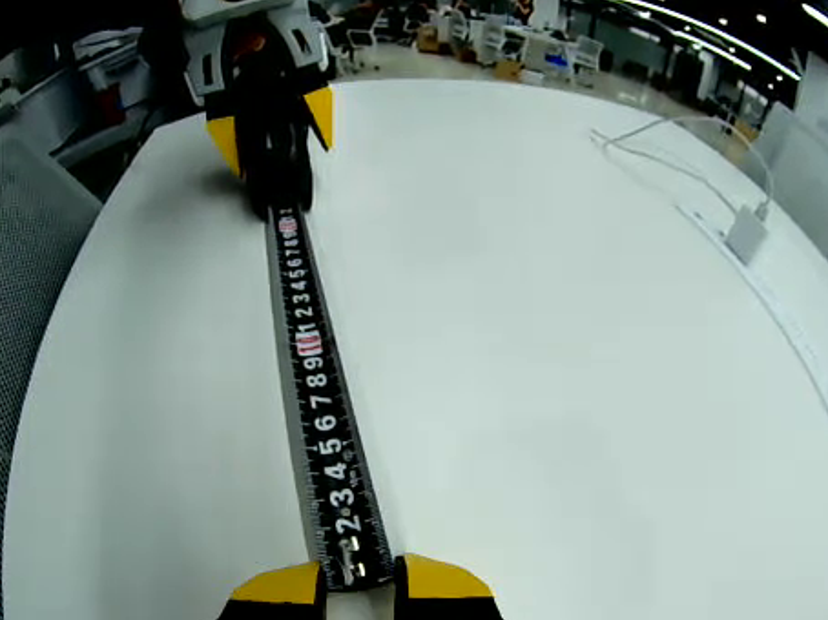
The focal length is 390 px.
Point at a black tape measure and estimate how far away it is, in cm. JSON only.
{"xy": [340, 502], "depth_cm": 12.9}
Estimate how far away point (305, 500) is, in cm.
13.3
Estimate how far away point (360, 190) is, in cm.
24.7
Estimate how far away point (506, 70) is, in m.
2.862
